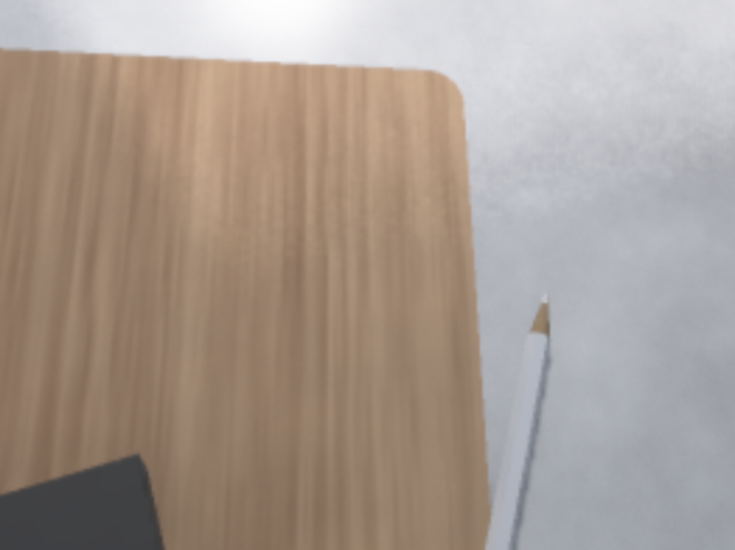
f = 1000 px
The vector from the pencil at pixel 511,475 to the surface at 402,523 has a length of 4.0 cm.
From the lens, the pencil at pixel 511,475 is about 34.8 cm away.
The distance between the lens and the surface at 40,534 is 30.4 cm.
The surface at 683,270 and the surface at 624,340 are 4.0 cm apart.
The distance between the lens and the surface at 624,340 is 37.8 cm.
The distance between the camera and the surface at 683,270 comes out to 39.0 cm.
